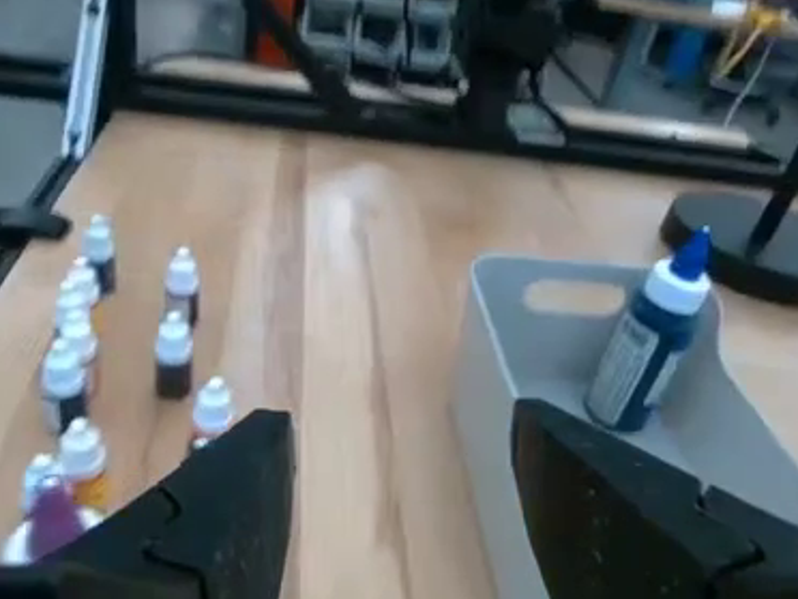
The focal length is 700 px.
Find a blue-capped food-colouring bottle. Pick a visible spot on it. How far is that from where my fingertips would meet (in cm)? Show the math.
Where the fingertips would meet: pixel (405, 425), depth ≈ 10.9 cm
Blue-capped food-colouring bottle: pixel (657, 327), depth ≈ 34.6 cm
Ahead = object depth − fingertip depth = 34.6 − 10.9 = 23.7 cm
Right of the fingertips ≈ 14.8 cm
Down from the fingertips ≈ -0.8 cm
Distance = √(ahead² + right² + down²) = √(23.7² + 14.8² + (-0.8)²) = 28.0 cm
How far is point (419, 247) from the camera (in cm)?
52.8
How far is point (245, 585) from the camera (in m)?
0.074
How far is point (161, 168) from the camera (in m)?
0.579
